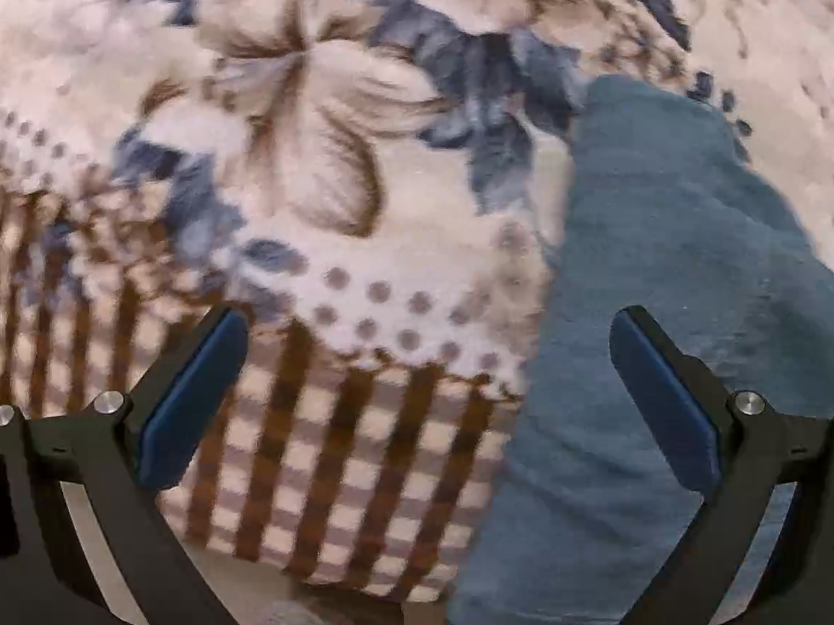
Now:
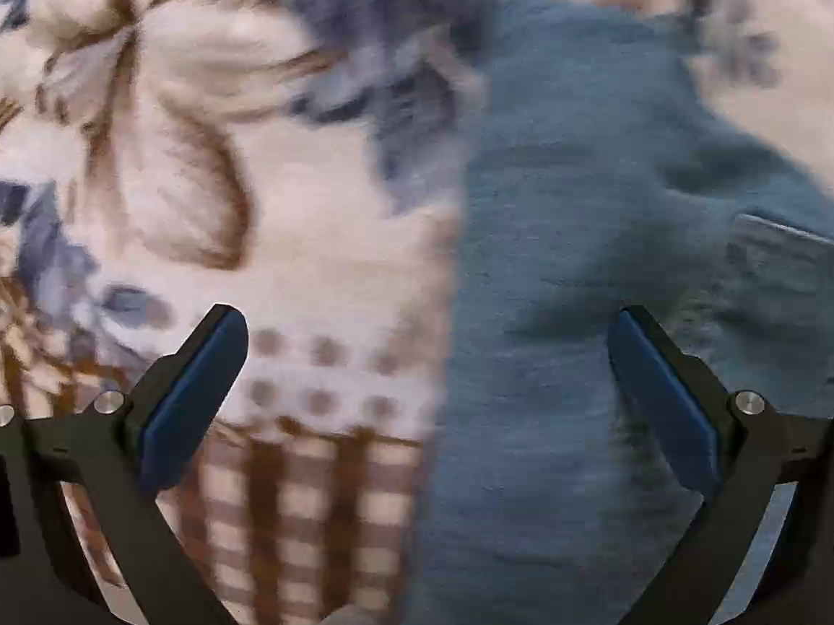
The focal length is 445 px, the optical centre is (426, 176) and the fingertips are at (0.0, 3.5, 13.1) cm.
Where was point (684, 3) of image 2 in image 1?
[687, 94]
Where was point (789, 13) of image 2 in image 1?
[772, 104]
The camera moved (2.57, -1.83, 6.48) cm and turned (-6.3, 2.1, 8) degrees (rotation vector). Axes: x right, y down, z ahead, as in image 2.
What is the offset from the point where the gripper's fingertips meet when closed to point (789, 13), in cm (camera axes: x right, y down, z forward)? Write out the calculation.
Same point in image 1: (772, 104)
Lens distortion: too large to triangulate
Depth ≈ 15.7 cm
Right of the camera ≈ 18.4 cm
Down from the camera ≈ -8.3 cm
Offset = (right, down, depth) - fingertips = (18.4, -8.3, 15.7) - (0.0, 3.5, 13.1) = (18.4, -11.8, 2.6) cm
If I closed now, would that point be between the fingertips? no
